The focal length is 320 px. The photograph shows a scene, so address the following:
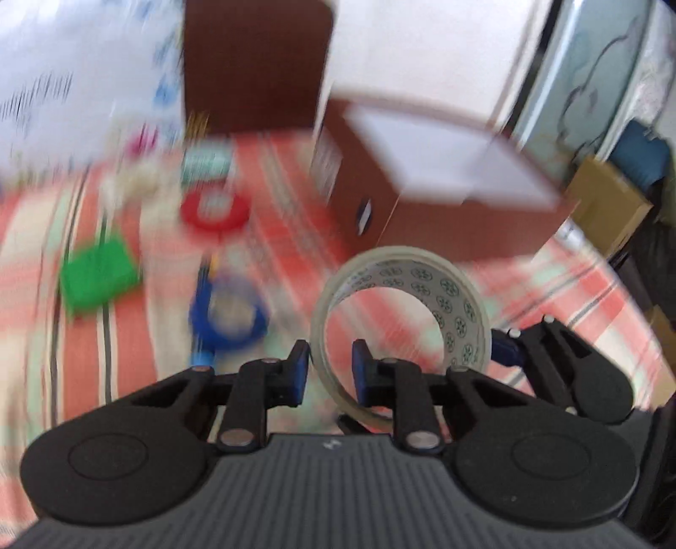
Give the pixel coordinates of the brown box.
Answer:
[422, 190]

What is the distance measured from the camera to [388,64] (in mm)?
447

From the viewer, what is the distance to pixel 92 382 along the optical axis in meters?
0.16

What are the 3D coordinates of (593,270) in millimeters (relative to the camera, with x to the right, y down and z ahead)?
(436, -4, 383)

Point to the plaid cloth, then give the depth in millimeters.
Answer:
[295, 236], 300 millimeters

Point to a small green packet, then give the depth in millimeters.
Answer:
(207, 165), 307 millimeters

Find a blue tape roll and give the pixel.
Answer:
(228, 312)

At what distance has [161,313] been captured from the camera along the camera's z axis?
0.21m

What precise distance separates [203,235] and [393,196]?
6.86 inches

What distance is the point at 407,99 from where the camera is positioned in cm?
51.8

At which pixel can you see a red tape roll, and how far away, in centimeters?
(215, 210), 28.1 centimeters

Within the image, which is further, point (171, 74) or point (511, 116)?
point (511, 116)

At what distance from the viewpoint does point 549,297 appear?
320 mm

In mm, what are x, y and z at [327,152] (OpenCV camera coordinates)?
(-1, -128, 318)

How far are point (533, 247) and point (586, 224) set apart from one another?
968 mm

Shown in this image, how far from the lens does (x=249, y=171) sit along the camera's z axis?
0.35 meters

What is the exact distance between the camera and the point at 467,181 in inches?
17.92

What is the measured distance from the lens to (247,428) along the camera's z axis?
0.211 feet

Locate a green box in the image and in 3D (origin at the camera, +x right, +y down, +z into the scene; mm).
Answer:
[97, 275], at (-177, 2, 195)

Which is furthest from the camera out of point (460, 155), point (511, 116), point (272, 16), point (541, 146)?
point (541, 146)

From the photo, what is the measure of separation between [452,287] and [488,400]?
0.07m

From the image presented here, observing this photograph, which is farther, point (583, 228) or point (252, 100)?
point (583, 228)

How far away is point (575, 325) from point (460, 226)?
0.709 ft
